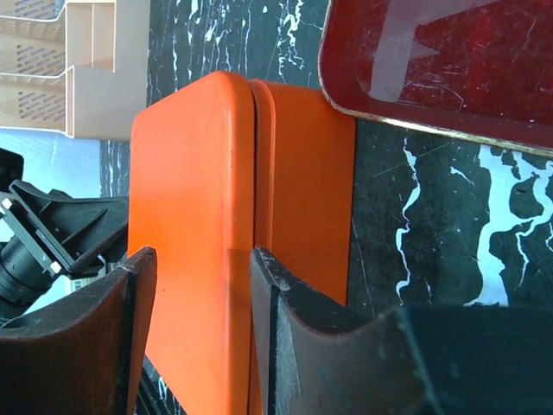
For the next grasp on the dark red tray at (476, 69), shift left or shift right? right
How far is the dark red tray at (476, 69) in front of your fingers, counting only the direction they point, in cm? 4.6 centimeters or so.
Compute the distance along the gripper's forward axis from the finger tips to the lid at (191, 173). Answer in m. Around 0.061 meters forward.
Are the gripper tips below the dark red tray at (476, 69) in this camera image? Yes.
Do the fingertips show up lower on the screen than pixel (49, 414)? No.
